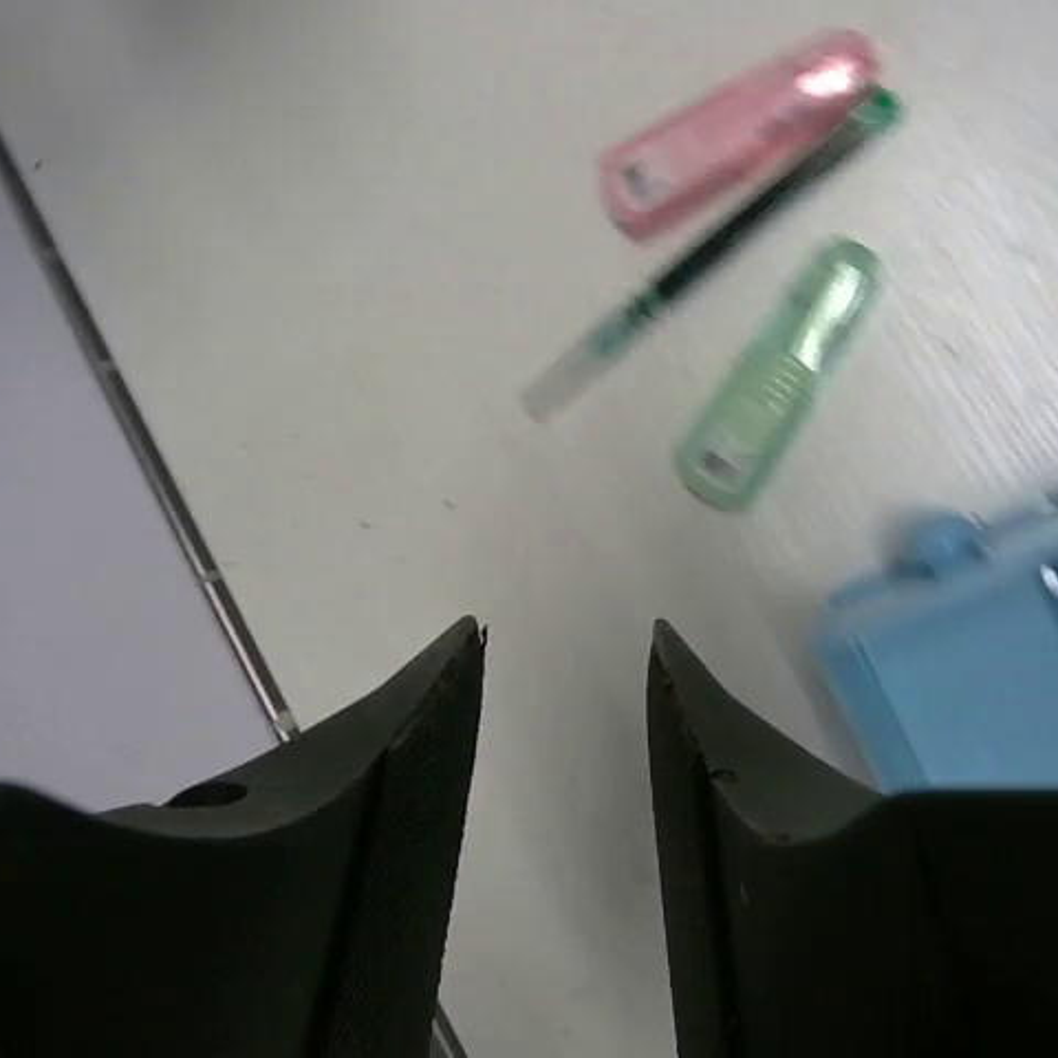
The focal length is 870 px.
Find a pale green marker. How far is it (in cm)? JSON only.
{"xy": [728, 452], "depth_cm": 26.1}
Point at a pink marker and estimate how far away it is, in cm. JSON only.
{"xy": [783, 109], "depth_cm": 25.6}
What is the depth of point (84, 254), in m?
0.344
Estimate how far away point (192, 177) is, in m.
0.325
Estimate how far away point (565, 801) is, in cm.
30.2
